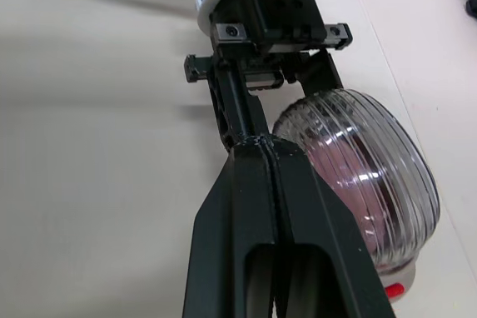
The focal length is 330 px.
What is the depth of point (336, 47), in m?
0.16
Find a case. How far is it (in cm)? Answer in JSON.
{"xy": [361, 172], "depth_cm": 11.0}
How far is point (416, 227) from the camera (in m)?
0.11
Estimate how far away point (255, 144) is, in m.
0.09
